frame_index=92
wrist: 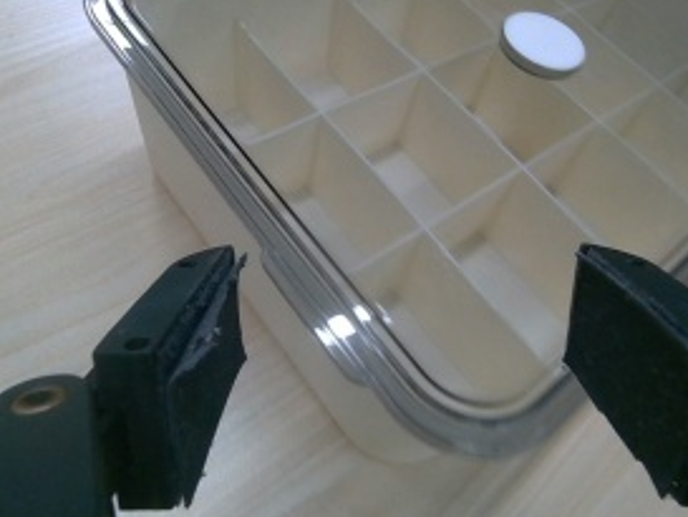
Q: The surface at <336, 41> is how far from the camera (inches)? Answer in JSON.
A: {"value_in": 10.8}
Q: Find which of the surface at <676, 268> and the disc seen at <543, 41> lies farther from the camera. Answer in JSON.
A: {"value": "disc seen at <543, 41>"}
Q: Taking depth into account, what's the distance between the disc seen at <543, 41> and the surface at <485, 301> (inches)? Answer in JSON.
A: {"value_in": 4.3}
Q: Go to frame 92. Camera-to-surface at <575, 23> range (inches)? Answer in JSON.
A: {"value_in": 11.7}
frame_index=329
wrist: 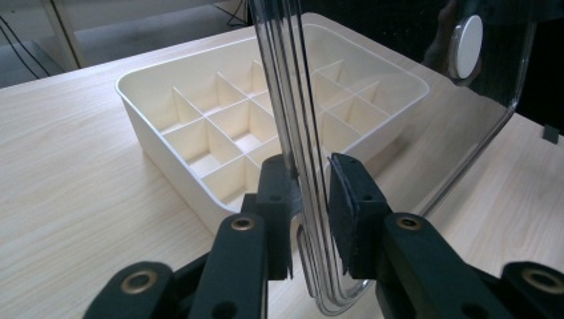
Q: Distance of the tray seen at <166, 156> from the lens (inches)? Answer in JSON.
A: {"value_in": 9.4}
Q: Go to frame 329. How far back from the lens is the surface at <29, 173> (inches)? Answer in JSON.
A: {"value_in": 10.7}
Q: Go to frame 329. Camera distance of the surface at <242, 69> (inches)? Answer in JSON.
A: {"value_in": 14.6}
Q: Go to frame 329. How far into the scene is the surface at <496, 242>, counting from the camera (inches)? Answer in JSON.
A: {"value_in": 11.6}
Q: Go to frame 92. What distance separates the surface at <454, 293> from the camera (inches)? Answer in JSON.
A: {"value_in": 7.9}
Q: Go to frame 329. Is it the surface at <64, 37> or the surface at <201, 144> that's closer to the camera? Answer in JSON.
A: {"value": "surface at <201, 144>"}
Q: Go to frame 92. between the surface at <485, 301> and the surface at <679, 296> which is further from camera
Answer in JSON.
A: {"value": "surface at <485, 301>"}
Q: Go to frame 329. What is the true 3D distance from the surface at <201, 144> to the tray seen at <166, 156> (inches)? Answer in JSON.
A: {"value_in": 2.7}
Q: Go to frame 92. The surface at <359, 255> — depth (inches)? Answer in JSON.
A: {"value_in": 9.4}
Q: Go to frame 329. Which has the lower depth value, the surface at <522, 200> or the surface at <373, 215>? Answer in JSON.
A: {"value": "surface at <373, 215>"}
